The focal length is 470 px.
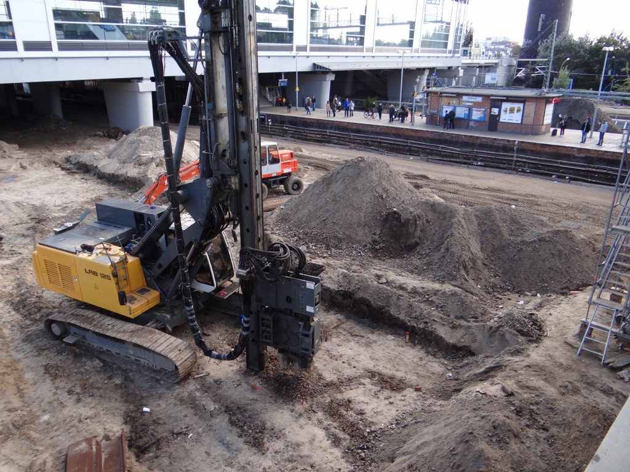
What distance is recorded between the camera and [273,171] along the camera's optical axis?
1727 centimetres

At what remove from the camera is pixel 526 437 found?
224 inches

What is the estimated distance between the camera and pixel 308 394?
7438mm

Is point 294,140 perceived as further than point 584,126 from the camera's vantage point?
Yes

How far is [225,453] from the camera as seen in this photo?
21.1 feet

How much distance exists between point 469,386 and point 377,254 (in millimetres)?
5353

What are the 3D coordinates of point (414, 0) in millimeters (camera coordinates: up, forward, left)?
(23214, 46469, -9836)

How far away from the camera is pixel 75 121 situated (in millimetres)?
33469

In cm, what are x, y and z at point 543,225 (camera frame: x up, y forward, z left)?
(29, 1273, -616)

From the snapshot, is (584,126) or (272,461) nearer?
(272,461)

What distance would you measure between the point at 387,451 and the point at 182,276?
403 cm

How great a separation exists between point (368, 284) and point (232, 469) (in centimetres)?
500

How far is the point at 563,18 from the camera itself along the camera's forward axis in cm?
6025

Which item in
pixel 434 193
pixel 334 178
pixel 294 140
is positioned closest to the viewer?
pixel 334 178

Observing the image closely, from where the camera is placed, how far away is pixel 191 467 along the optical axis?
246 inches

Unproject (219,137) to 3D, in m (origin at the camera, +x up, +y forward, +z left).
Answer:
(1.46, 7.03, 1.42)

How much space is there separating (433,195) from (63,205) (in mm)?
13276

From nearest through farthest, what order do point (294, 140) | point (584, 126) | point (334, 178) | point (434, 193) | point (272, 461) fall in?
1. point (272, 461)
2. point (334, 178)
3. point (434, 193)
4. point (584, 126)
5. point (294, 140)

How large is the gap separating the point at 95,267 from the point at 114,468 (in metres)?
3.39

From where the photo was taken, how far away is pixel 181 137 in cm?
742

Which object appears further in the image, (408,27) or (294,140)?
(408,27)

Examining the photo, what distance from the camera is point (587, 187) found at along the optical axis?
19688 mm

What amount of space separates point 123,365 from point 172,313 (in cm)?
120
